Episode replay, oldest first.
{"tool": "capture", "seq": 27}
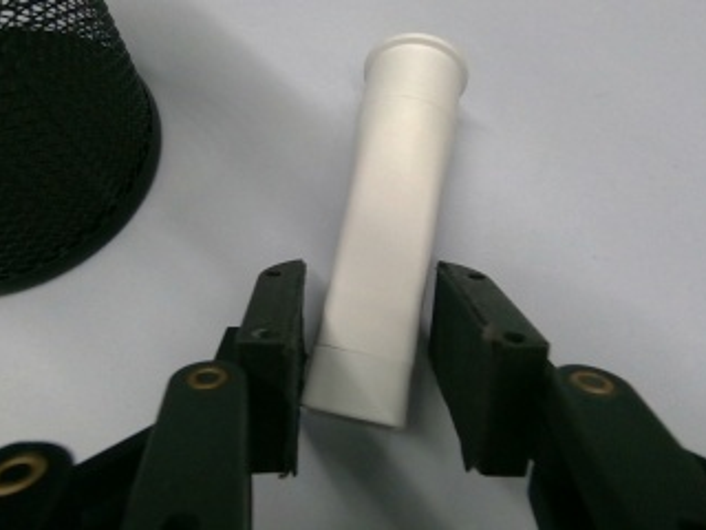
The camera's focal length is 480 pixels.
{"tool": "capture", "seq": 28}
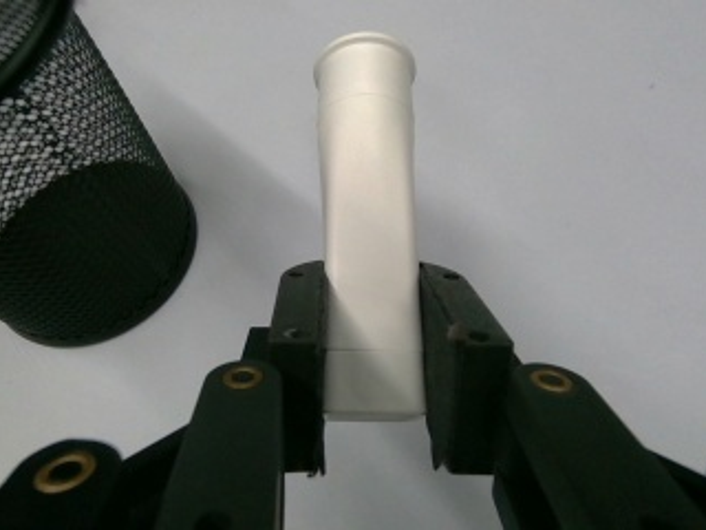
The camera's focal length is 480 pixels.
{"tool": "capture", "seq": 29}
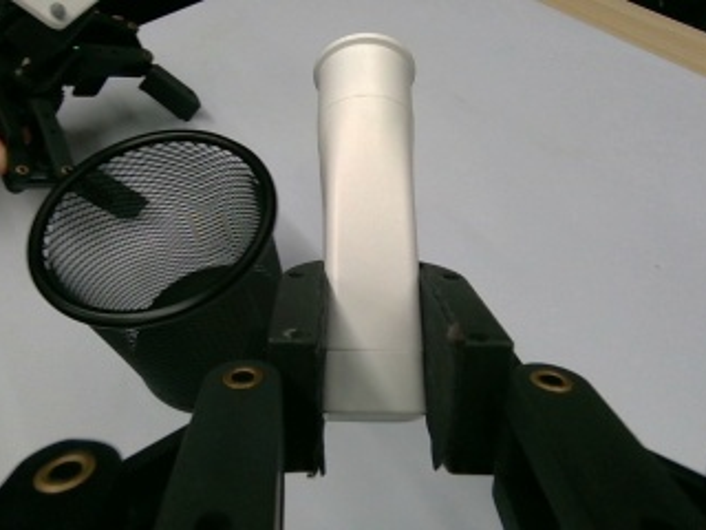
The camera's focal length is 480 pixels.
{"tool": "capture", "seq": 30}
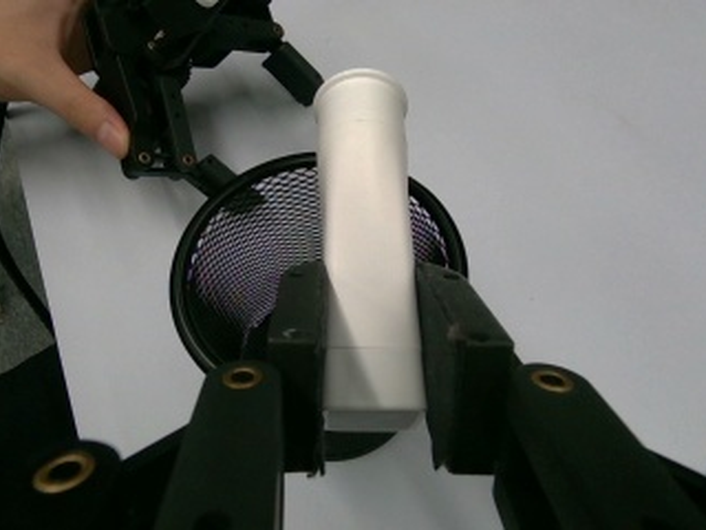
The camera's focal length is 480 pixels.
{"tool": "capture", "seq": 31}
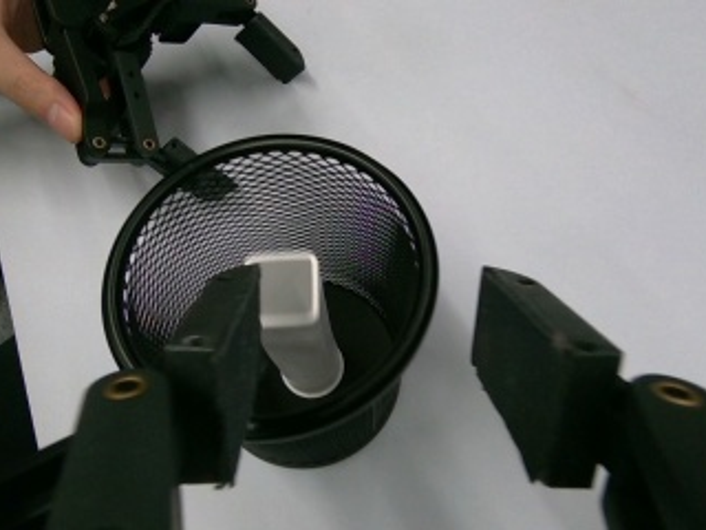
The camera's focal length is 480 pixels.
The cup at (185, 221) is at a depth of 153 mm.
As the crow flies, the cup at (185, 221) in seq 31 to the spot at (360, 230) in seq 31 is 59 mm.
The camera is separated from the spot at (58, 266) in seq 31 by 243 mm.
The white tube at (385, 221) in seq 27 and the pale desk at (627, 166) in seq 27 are 85 mm apart.
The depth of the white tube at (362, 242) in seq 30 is 108 mm.
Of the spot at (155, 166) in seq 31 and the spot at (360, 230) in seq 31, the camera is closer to the spot at (360, 230) in seq 31.
